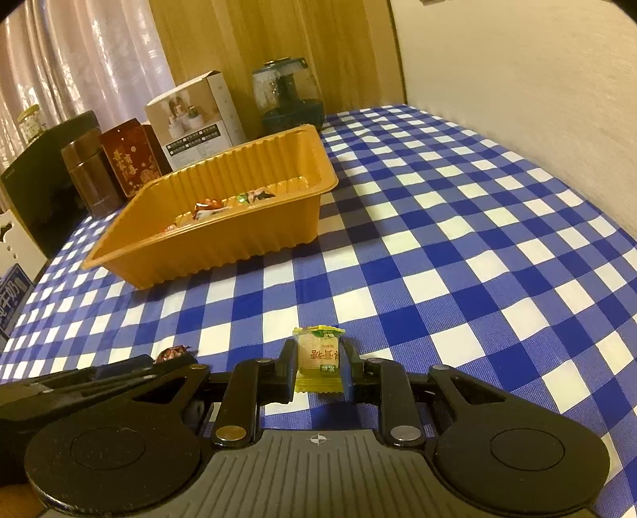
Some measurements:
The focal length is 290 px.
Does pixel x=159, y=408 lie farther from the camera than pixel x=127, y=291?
No.
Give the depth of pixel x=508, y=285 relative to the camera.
Around 0.190 m.
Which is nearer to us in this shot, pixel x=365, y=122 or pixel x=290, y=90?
Pixel x=290, y=90.
